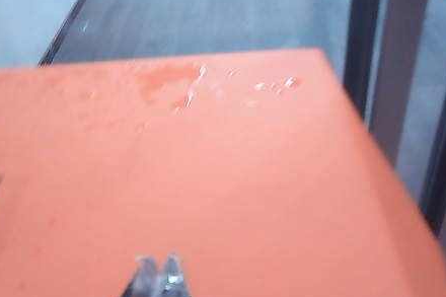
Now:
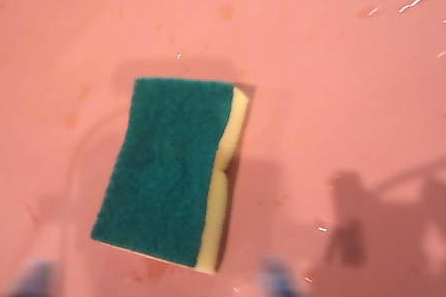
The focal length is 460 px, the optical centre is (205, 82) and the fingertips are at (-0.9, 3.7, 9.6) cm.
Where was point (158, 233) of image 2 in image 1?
out of view
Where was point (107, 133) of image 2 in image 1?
out of view
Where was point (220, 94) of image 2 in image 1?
out of view
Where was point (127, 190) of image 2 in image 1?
out of view
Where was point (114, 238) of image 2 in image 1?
out of view
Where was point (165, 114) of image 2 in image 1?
out of view
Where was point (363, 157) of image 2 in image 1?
[79, 206]
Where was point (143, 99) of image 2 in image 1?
out of view
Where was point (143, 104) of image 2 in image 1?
out of view
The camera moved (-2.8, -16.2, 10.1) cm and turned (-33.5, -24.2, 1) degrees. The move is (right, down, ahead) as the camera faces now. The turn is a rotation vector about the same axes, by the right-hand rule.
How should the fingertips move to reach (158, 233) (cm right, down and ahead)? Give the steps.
In image 1: out of view, so can't triangulate
Depth by eye ~ 25.1 cm
Right of the camera = (x - centre x) * depth / focal length = (158 - 205) * 25.1 / 460 = -2.6 cm
Down from the camera = (y - centre y) * depth / focal length = (233 - 82) * 25.1 / 460 = 8.2 cm
Offset = (right, down, depth) - fingertips = (-2.6, 8.2, 25.1) - (-0.9, 3.7, 9.6) = (-1.7, 4.5, 15.5) cm
Between the fingers? no
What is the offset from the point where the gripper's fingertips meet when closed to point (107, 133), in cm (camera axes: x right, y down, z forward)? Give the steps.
In image 1: out of view, so can't triangulate
Depth by eye ~ 32.9 cm
Right of the camera = (x - centre x) * depth / focal length = (107 - 205) * 32.9 / 460 = -7.0 cm
Down from the camera = (y - centre y) * depth / focal length = (133 - 82) * 32.9 / 460 = 3.6 cm
Offset = (right, down, depth) - fingertips = (-7.0, 3.6, 32.9) - (-0.9, 3.7, 9.6) = (-6.1, -0.1, 23.3) cm
Between the fingers? no
